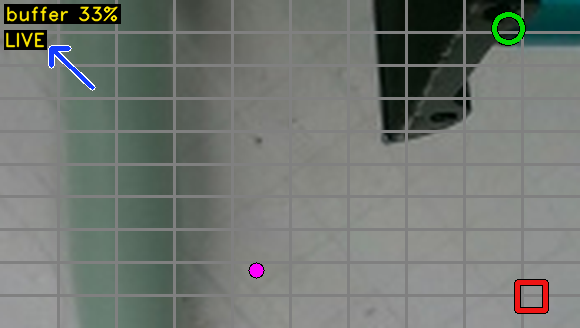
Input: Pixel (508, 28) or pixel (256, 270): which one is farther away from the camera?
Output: pixel (256, 270)
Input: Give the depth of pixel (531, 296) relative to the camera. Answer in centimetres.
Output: about 19.2 cm
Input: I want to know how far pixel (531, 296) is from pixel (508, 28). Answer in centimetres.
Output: about 13.2 cm
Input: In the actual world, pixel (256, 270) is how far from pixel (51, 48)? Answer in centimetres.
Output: about 7.2 cm
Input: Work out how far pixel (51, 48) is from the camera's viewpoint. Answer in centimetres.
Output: about 15.6 cm
